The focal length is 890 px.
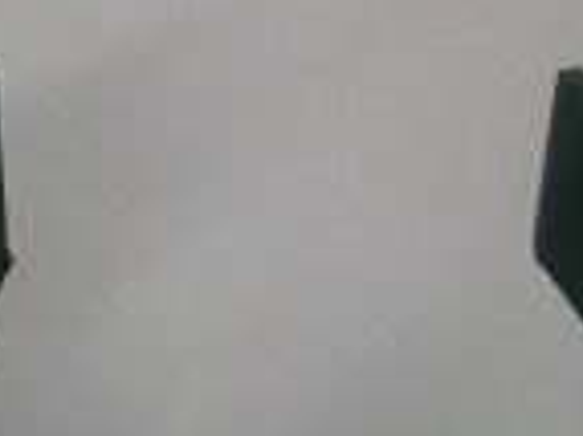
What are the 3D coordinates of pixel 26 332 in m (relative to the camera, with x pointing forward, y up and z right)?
(0.149, -0.019, -0.045)

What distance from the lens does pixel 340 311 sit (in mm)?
181

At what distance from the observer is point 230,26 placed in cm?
19.2

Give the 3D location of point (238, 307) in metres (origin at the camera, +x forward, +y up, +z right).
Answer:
(0.170, -0.017, -0.011)

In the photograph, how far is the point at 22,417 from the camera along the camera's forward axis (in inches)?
5.68

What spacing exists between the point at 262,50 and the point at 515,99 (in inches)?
2.77

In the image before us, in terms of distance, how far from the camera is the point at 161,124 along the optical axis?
0.175 metres

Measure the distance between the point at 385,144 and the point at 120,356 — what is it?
0.260ft

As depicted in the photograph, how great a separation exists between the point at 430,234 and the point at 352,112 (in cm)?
3.2

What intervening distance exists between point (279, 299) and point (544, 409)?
6.3 centimetres

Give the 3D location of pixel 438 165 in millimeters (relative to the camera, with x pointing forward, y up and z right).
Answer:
(207, 13, 33)

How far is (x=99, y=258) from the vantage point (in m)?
0.160

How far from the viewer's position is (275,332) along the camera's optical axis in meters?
0.172

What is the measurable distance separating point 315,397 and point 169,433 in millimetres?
30

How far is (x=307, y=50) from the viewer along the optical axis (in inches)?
7.86

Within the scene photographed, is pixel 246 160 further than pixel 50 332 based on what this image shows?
Yes

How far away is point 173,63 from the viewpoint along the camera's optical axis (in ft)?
0.595

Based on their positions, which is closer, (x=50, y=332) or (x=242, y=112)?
(x=50, y=332)

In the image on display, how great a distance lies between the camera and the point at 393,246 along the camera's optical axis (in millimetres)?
192

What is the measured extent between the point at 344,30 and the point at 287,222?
5.3 centimetres
